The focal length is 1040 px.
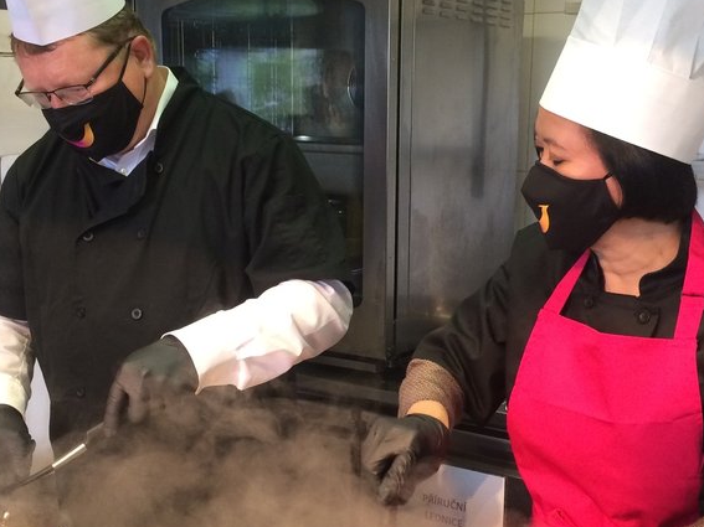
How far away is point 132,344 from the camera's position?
1.90 m

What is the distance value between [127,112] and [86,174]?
18cm

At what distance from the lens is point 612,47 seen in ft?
4.80

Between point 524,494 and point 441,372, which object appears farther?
point 524,494

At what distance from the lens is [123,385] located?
5.31 ft

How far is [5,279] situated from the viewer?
2004 mm

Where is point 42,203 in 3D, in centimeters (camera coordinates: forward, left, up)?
(197, 58, 11)

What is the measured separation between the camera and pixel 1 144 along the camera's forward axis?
10.3ft

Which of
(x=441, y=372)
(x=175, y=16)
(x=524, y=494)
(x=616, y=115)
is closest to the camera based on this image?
(x=616, y=115)

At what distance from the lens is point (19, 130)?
3.16 metres

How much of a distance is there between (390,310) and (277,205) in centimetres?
62

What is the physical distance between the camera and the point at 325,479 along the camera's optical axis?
230cm

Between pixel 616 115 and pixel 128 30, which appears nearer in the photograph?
pixel 616 115

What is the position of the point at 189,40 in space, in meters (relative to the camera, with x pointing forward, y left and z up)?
(2.65, 0.41, 0.56)

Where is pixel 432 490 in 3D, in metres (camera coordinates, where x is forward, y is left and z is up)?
(2.22, -0.17, -0.49)

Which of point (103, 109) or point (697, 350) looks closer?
point (697, 350)

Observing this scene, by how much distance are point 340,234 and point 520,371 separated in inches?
18.7

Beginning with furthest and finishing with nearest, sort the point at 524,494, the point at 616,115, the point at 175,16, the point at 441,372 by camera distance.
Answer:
the point at 175,16 → the point at 524,494 → the point at 441,372 → the point at 616,115

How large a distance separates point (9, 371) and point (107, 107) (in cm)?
52

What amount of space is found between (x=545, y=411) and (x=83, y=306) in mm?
872

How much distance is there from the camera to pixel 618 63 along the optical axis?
1441mm

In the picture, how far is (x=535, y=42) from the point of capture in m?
2.77

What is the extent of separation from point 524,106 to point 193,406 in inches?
53.2
